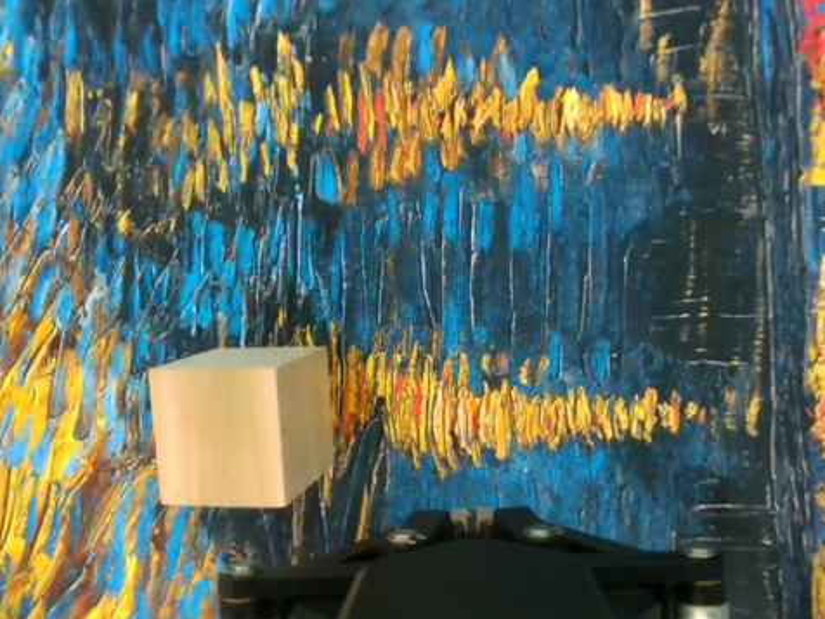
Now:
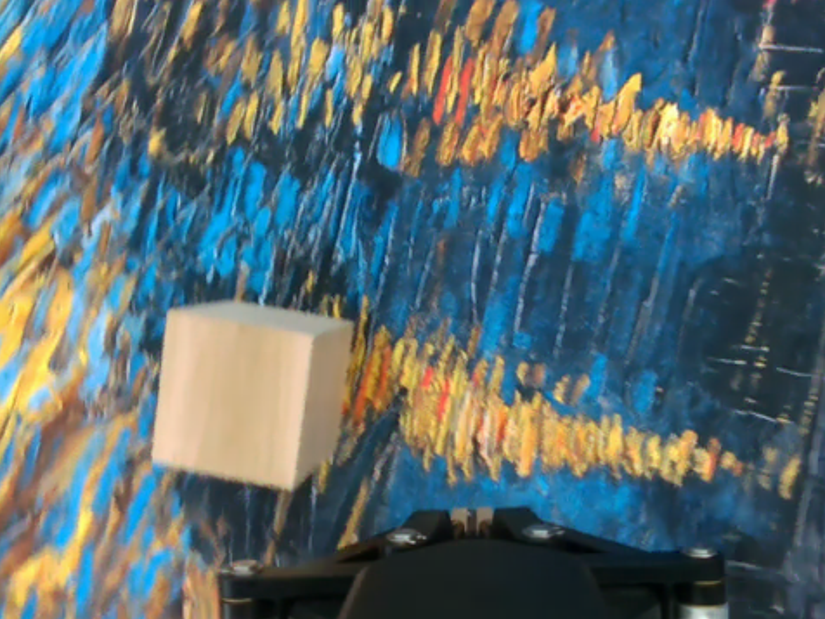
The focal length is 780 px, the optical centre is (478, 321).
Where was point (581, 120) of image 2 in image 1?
[489, 122]
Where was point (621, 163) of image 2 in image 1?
[534, 153]
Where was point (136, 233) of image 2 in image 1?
[123, 305]
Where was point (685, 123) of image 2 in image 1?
[587, 104]
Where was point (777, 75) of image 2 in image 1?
[662, 39]
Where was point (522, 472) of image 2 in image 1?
[501, 455]
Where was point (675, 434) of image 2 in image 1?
[637, 394]
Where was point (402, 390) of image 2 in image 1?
[380, 400]
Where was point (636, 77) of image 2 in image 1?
[533, 71]
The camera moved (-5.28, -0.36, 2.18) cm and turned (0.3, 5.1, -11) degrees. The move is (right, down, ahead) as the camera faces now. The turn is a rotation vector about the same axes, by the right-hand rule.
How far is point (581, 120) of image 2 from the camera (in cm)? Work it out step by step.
Same point in image 1: (489, 122)
Lens distortion: small
Corrected for the turn = (489, 122) rotated by (-0.3, -5.1, 11) degrees = (457, 125)
Disparity in x = 457 - 581 = -124 px
Pixels from centre = 457 - 478 = -21 px
Depth = (focal length * move right - pixels from centre * move ahead) / disparity = (780 * (-5.28) - (-21) * 2.18) / (-124) = (-4118.4 - (-45.78)) / (-124) = -4072.62 / (-124) = 32.8 cm
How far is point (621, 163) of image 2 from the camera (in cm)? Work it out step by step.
Same point in image 1: (534, 153)
Lens distortion: small
Corrected for the turn = (534, 153) rotated by (-0.3, -5.1, 11) degrees = (495, 165)
Disparity in x = 495 - 621 = -126 px
Pixels from centre = 495 - 478 = 17 px
Depth = (focal length * move right - pixels from centre * move ahead) / disparity = (780 * (-5.28) - 17 * 2.18) / (-126) = (-4118.4 - 37.06) / (-126) = -4155.46 / (-126) = 33.0 cm
